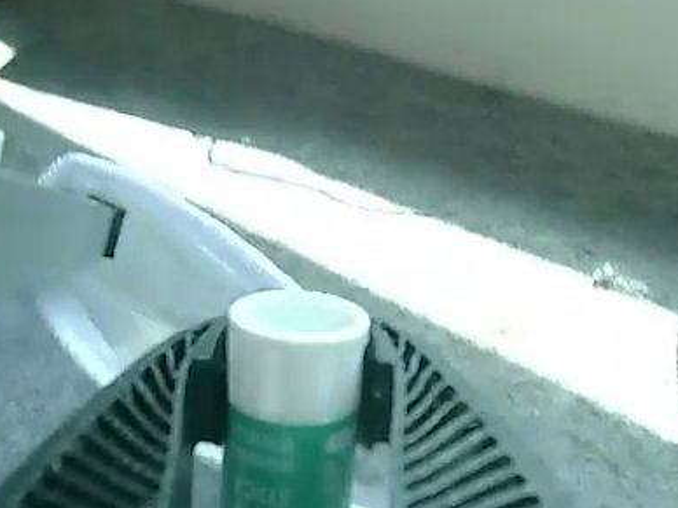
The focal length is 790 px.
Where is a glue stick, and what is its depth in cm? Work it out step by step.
Pixel: (290, 487)
Edges: (224, 446), (353, 451)
Apparent size = √((353 − 224)² + (451 − 446)²) = 129 px
Real size ≈ 1.9 cm
Distance from the camera = focal length × real size ÷ apparent size = 790 × 1.9 ÷ 129 = 11.6 cm
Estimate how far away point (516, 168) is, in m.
0.49
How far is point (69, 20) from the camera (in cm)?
68.5
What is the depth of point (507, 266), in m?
0.43
